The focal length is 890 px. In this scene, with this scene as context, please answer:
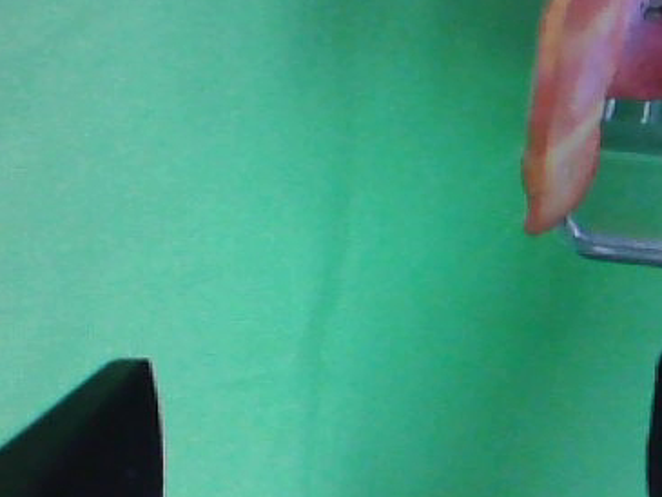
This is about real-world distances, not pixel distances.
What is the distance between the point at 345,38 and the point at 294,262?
6.3 cm

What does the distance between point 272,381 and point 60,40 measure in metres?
0.109

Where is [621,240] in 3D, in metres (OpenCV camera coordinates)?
(0.059, -0.002, 0.179)

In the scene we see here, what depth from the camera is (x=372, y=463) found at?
0.889 feet

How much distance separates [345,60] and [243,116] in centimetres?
3.0

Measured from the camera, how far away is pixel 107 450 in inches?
4.10

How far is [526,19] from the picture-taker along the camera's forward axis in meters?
0.210

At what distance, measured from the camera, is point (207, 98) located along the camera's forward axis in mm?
228

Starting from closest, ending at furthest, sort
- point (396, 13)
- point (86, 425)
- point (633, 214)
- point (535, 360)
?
point (86, 425) → point (633, 214) → point (396, 13) → point (535, 360)

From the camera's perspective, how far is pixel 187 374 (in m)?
0.264

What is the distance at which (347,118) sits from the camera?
8.89 inches

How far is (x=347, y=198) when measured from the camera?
23.5cm

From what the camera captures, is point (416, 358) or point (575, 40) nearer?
point (575, 40)

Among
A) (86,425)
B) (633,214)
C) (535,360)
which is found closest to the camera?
(86,425)

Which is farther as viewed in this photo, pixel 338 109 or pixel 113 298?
pixel 113 298

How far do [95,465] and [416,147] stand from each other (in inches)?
5.64

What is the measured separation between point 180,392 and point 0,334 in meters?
0.052

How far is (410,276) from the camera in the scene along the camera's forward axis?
0.798 ft

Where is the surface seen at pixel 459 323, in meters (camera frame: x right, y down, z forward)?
(0.036, 0.021, 0.248)

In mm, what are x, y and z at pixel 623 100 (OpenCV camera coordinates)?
(72, -36, 215)

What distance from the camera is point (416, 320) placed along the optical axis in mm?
249

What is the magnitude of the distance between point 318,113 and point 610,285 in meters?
0.091
